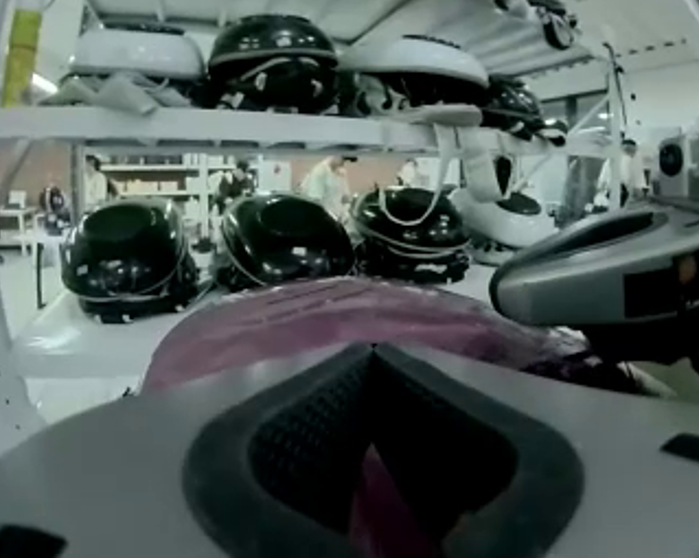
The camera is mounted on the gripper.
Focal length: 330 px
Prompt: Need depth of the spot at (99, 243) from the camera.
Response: around 635 mm

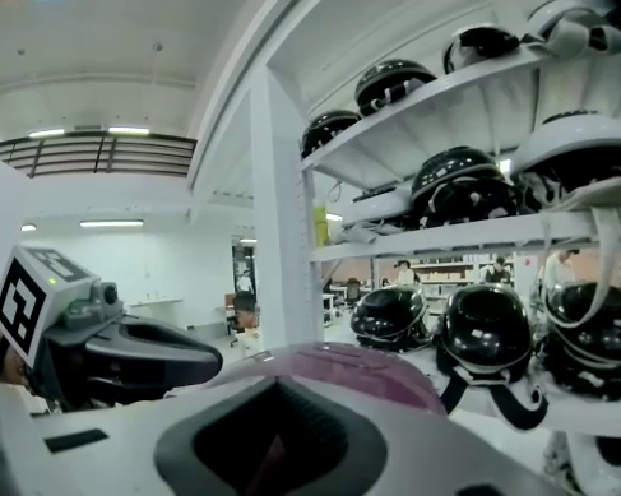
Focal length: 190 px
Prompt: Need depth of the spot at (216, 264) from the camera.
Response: around 3858 mm

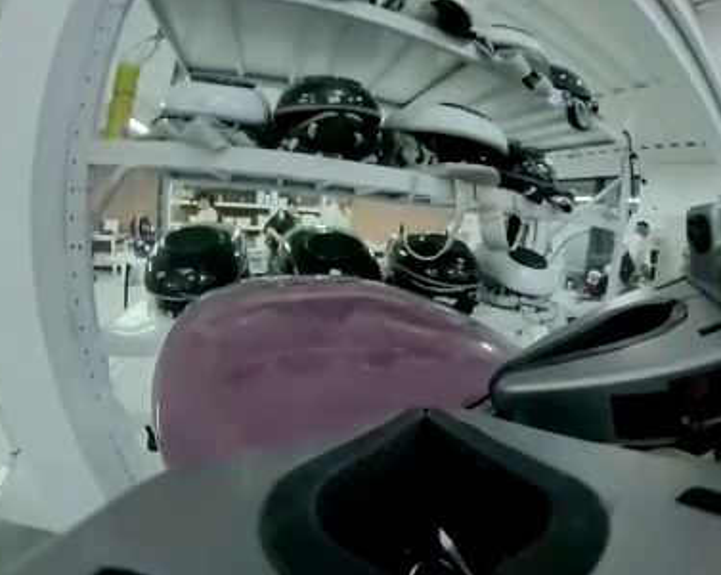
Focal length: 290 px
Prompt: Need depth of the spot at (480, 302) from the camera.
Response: around 1043 mm

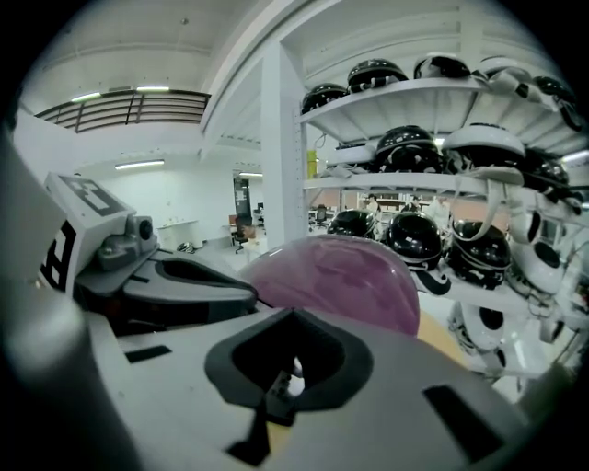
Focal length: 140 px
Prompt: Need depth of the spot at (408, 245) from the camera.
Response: around 546 mm

